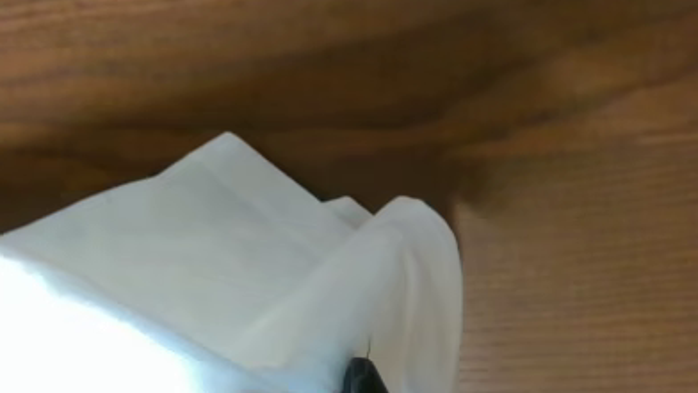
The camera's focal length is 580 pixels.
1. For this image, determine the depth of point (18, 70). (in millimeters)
283mm
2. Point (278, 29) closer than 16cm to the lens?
no
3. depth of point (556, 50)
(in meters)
0.238m
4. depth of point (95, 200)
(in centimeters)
27.1cm
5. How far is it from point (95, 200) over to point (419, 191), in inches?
6.0in
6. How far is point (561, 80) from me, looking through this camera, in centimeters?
23.8cm
